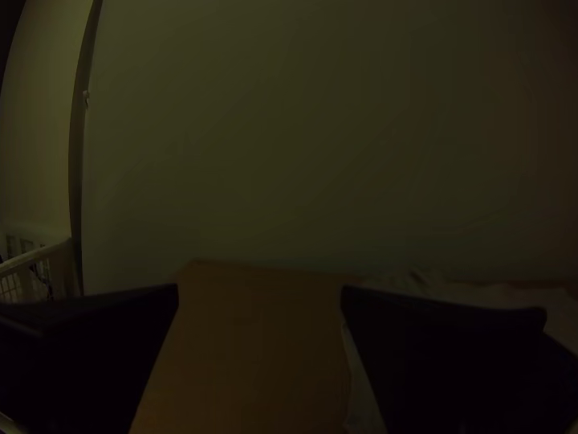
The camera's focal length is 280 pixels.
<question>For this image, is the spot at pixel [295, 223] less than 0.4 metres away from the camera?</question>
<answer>No.</answer>
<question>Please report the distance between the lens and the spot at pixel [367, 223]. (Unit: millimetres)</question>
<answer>590 millimetres.</answer>
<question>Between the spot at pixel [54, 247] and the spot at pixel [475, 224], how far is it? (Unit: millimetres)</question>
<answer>1074 millimetres.</answer>
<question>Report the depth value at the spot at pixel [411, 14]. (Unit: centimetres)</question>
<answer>50.2 centimetres.</answer>
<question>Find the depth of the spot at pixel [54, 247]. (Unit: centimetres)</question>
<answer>52.6 centimetres.</answer>
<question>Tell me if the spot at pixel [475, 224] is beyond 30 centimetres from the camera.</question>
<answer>Yes.</answer>
